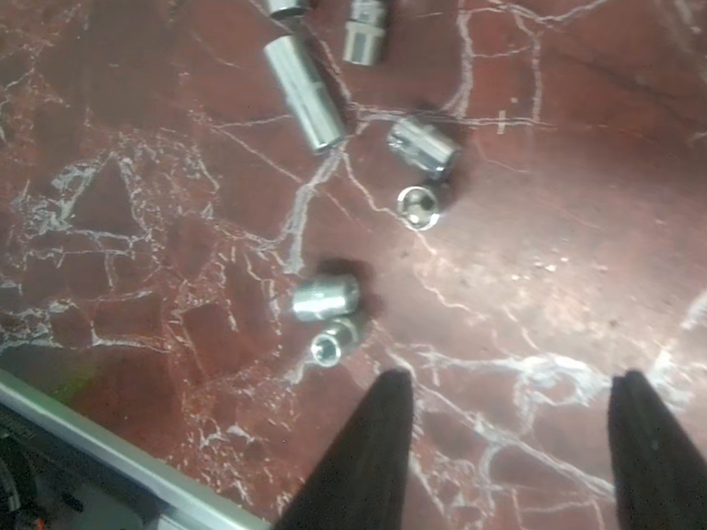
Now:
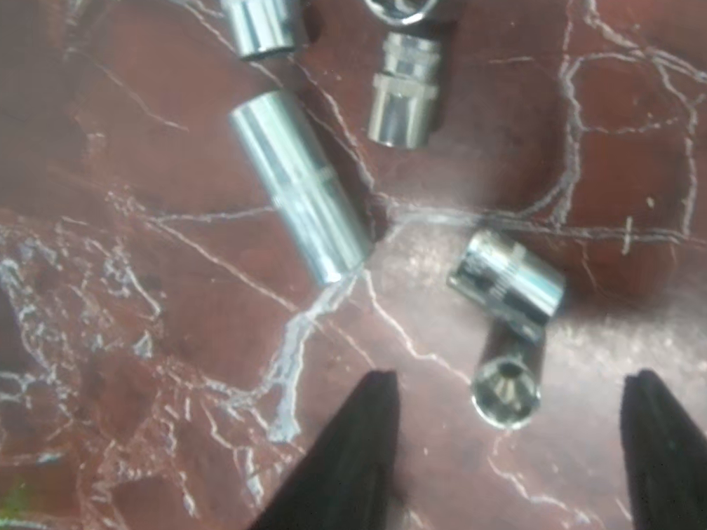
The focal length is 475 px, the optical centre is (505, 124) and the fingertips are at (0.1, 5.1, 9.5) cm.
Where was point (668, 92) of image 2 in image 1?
[521, 30]
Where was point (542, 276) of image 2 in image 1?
[440, 142]
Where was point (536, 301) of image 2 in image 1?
[435, 155]
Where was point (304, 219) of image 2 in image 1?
[302, 111]
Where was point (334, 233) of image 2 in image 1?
[320, 119]
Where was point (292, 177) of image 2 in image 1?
[296, 84]
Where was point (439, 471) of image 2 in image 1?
[390, 289]
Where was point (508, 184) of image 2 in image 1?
[429, 92]
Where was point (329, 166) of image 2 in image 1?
[320, 81]
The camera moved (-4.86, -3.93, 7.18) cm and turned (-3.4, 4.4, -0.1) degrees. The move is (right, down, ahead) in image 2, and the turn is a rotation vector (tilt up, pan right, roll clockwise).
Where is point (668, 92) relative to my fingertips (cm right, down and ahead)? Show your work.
In image 1: (521, 30)
Lens distortion: small
With the camera's turn undone = (521, 30) rotated by (3.4, -4.4, 0.1) degrees = (485, 0)
Parallax in x = 485 - 668 = -183 px
Pixels from centre = 485 - 505 = -20 px
Depth = (focal length * move right - pixels from centre * move ahead) / parallax = (475 * (-4.86) - (-20) * 7.18) / (-183) = (-2308.5 - (-143.6)) / (-183) = -2164.9 / (-183) = 11.8 cm
Right of the camera = (x - centre x) * depth / focal length = (668 - 505) * 11.8 / 475 = 4.0 cm
Down from the camera = (y - centre y) * depth / focal length = (92 - 124) * 11.8 / 475 = -0.8 cm
Offset = (right, down, depth) - fingertips = (4.0, -0.8, 11.8) - (0.1, 5.1, 9.5) = (3.9, -5.9, 2.3) cm
Between the fingers? no
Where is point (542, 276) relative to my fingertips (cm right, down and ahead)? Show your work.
In image 1: (440, 142)
Lens distortion: small
With the camera's turn undone = (440, 142) rotated by (3.4, -4.4, 0.1) degrees = (402, 114)
Parallax in y = 114 - 276 = -162 px
Pixels from centre = 114 - 124 = -10 px
Depth = (focal length * move down - pixels from centre * move ahead) / parallax = (475 * (-3.93) - (-10) * 7.18) / (-162) = (-1866.75 - (-71.8)) / (-162) = -1794.95 / (-162) = 11.1 cm
Right of the camera ≈ 0.9 cm
Down from the camera ≈ 3.3 cm
Offset = (right, down, depth) - fingertips = (0.9, 3.3, 11.1) - (0.1, 5.1, 9.5) = (0.8, -1.8, 1.6) cm
Between the fingers? no
